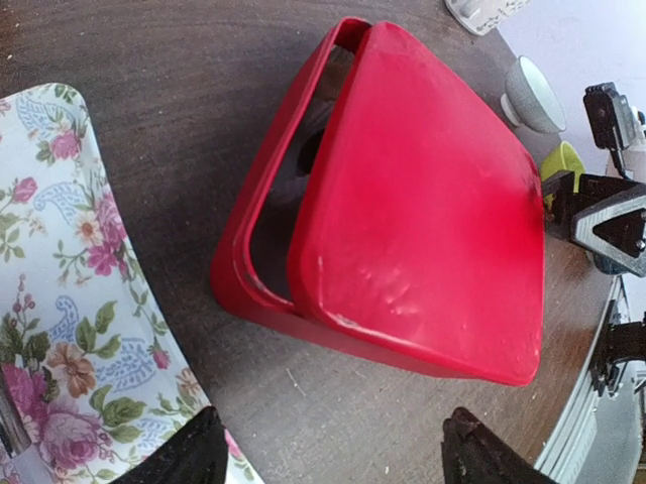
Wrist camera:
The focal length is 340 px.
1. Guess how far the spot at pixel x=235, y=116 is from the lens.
18.6 cm.
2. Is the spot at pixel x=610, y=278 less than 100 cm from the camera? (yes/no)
Yes.
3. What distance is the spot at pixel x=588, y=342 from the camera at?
38.2 cm.
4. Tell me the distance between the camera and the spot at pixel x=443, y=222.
14.5 cm.
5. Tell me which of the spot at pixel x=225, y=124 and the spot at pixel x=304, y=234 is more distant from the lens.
The spot at pixel x=225, y=124.
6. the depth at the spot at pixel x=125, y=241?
12.7 cm.
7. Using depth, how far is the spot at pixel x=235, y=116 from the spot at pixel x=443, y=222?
13.3 cm.
